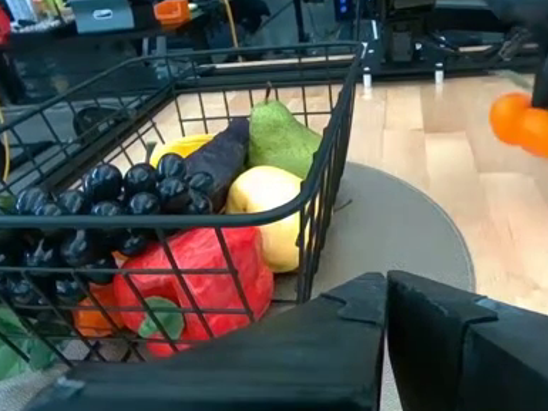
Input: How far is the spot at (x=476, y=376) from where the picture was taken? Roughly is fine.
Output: About 6 cm.
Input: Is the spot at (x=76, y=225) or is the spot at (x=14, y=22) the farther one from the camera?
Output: The spot at (x=14, y=22).
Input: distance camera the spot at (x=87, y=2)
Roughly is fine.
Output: About 209 cm.
